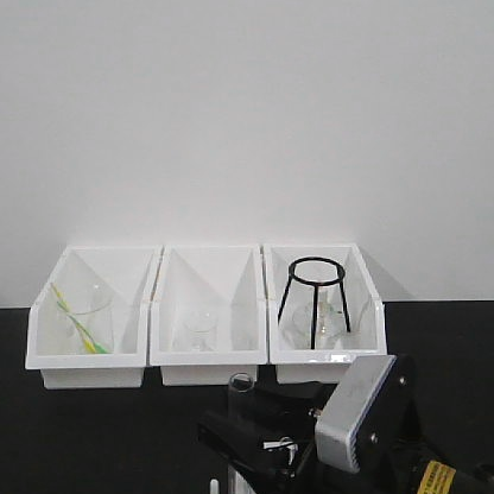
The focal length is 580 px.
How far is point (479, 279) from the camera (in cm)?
100.0
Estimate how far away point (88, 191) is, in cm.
90.2
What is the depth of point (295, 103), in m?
0.860
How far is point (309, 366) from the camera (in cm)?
78.0
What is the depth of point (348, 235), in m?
0.946
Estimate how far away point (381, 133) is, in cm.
88.1
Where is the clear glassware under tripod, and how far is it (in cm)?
(295, 327), 92.0 cm
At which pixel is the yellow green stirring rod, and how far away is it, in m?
(92, 344), 0.864 m
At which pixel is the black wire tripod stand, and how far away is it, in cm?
(317, 272), 95.8 cm
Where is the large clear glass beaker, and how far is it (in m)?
(88, 306), 0.960 m
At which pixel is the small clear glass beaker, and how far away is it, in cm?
(203, 325), 91.7 cm
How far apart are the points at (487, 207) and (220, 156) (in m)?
0.440
